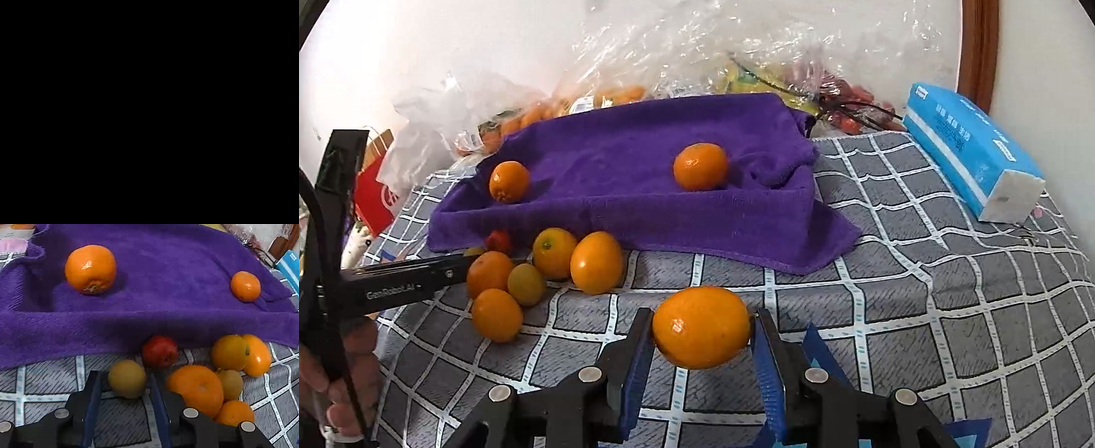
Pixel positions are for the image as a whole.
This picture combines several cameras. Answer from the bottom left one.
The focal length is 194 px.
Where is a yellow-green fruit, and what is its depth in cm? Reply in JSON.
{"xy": [127, 378], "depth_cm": 11.3}
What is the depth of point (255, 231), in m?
0.325
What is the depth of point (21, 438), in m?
0.062
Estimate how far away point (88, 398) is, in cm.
8.8
